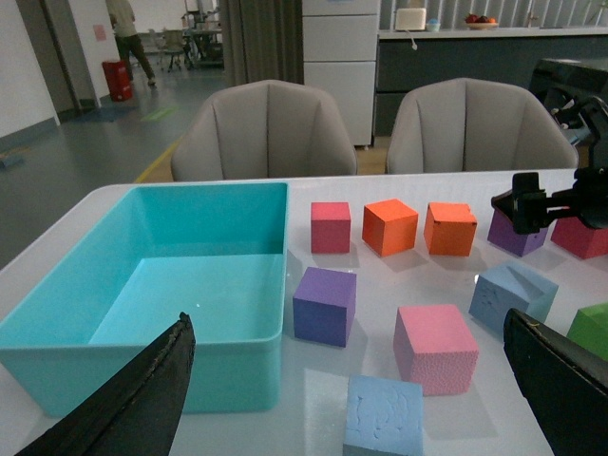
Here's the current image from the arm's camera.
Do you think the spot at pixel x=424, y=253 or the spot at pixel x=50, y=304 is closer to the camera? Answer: the spot at pixel x=50, y=304
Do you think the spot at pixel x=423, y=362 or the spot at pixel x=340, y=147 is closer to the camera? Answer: the spot at pixel x=423, y=362
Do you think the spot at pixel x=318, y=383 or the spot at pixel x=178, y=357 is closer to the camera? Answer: the spot at pixel x=178, y=357
